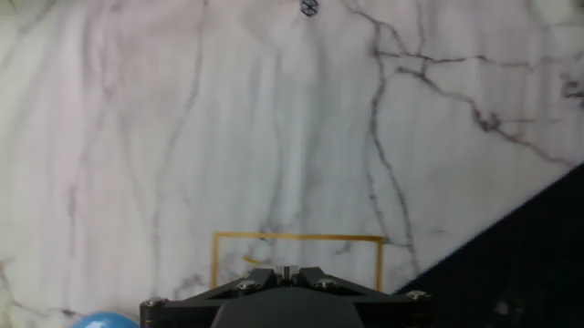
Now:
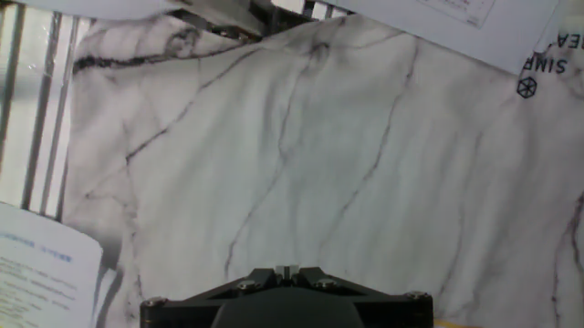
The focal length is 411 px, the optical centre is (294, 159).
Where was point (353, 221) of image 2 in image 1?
[183, 151]
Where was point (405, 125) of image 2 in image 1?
[213, 51]
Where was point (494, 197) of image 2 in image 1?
[305, 111]
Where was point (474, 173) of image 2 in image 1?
[283, 90]
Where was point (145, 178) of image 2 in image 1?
out of view
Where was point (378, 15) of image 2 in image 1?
out of view
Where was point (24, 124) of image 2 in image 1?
out of view
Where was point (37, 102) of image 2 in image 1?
out of view
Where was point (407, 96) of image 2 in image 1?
[209, 24]
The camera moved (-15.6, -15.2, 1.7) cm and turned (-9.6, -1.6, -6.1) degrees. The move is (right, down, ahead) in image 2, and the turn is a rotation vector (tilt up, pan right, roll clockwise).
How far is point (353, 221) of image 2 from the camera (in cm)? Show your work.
In image 1: (183, 151)
Lens distortion: small
Without the rotation = (183, 151) rotated by (9.6, 1.6, 6.1) degrees = (198, 70)
Disparity in x = 198 - 353 = -155 px
Pixels from centre = 198 - 294 = -96 px
Depth = (focal length × move right - pixels from centre × move ahead) / disparity = (411 × (-15.6) - (-96) × 1.7) / (-155) = (-6411.6 - (-163.2)) / (-155) = -6248.4 / (-155) = 40.3 cm
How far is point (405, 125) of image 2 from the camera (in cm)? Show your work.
In image 1: (213, 51)
Lens distortion: small
Without the rotation = (213, 51) rotated by (9.6, 1.6, 6.1) degrees = (237, -34)
Disparity in x = 237 - 405 = -168 px
Pixels from centre = 237 - 294 = -57 px
Depth = (focal length × move right - pixels from centre × move ahead) / disparity = (411 × (-15.6) - (-57) × 1.7) / (-168) = (-6411.6 - (-96.9)) / (-168) = -6314.7 / (-168) = 37.6 cm
